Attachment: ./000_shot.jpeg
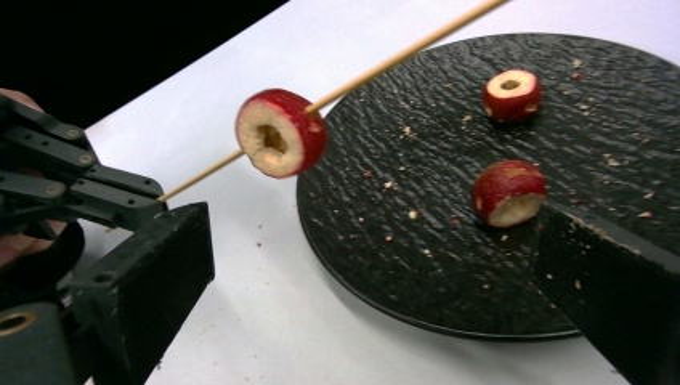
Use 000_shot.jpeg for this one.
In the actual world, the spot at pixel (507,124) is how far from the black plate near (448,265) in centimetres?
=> 10.0
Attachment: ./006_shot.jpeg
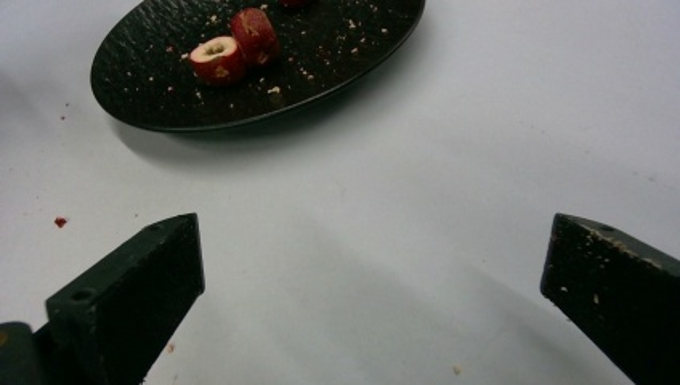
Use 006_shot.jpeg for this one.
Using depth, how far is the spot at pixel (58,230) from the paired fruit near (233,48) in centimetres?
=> 12.5
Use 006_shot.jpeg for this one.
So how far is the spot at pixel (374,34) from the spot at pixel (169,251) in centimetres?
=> 16.1
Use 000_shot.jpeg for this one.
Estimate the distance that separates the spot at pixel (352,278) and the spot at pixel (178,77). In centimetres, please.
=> 41.5
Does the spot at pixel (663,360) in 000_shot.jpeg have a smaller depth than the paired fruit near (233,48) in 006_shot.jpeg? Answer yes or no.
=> yes
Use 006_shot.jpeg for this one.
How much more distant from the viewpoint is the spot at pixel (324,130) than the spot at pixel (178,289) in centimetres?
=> 10.0
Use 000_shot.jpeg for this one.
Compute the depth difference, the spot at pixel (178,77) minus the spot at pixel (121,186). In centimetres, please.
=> 28.4
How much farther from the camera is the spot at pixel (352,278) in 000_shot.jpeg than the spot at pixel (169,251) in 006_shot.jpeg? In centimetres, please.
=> 8.7
